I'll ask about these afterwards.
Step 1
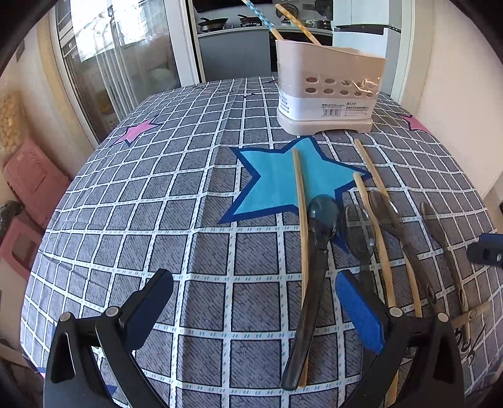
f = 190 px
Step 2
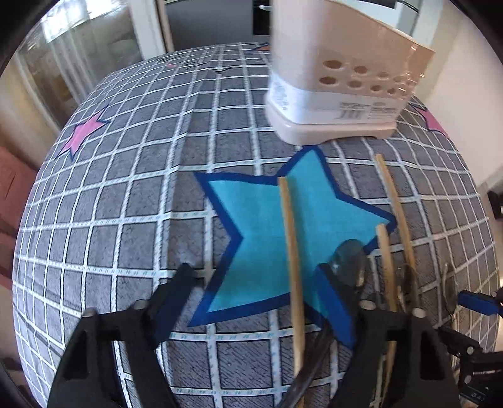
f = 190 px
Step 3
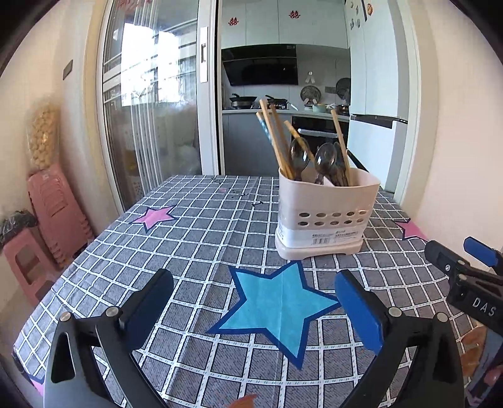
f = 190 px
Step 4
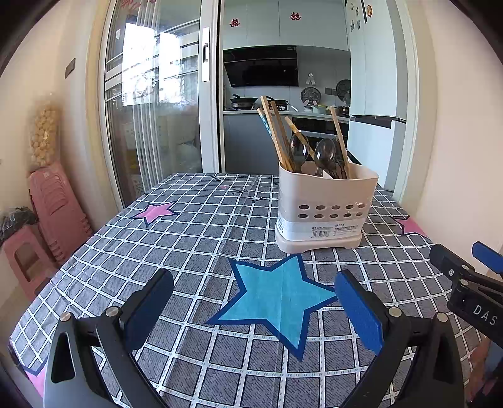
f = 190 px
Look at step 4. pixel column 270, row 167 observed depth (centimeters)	206.8
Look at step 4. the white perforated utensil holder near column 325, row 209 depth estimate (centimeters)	26.3
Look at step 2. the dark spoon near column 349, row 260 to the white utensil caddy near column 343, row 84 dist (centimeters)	12.7
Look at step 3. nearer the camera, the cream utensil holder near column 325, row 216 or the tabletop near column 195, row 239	cream utensil holder
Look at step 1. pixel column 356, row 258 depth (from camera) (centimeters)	13.9
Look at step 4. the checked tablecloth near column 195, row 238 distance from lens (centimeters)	33.4
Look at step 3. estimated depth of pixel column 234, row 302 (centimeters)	23.0
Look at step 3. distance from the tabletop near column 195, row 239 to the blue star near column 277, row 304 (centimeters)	19.5
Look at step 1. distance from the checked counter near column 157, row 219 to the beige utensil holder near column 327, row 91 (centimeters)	24.8
